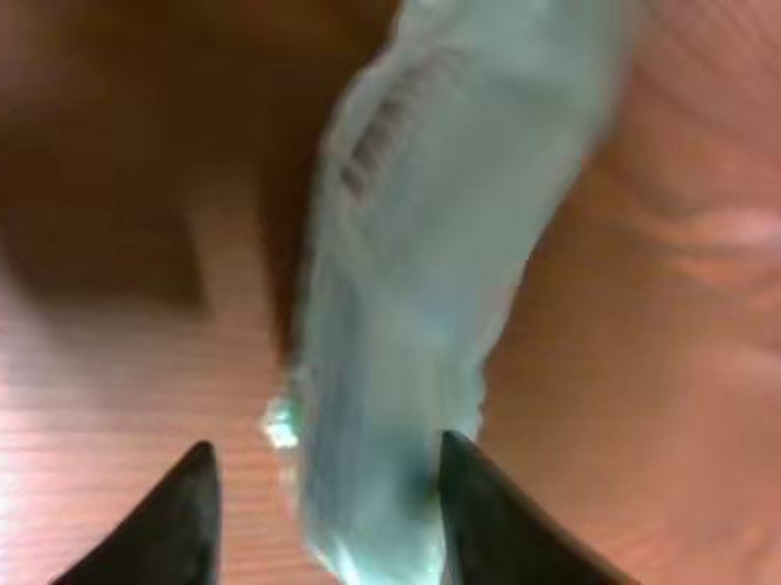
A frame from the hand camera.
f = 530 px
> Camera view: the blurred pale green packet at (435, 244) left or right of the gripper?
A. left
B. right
B. right
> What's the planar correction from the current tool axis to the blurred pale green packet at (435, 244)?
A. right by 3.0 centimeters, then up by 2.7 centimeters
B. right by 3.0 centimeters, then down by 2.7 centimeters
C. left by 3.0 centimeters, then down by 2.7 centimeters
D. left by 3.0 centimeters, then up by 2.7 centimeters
A. right by 3.0 centimeters, then up by 2.7 centimeters
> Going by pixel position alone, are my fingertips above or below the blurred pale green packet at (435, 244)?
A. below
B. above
A. below
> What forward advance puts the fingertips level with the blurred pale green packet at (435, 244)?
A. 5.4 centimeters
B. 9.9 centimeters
A. 5.4 centimeters
